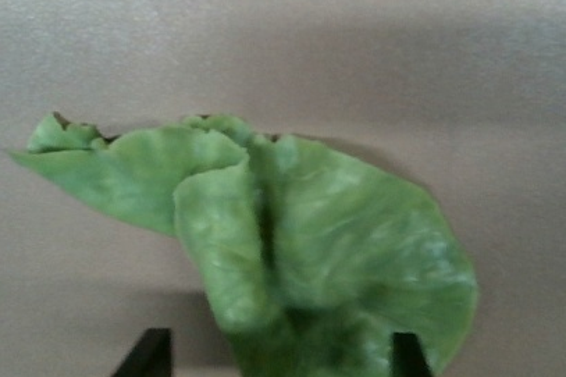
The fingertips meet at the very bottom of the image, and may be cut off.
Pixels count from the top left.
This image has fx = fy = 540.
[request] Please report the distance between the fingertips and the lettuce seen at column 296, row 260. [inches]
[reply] 1.4 in.
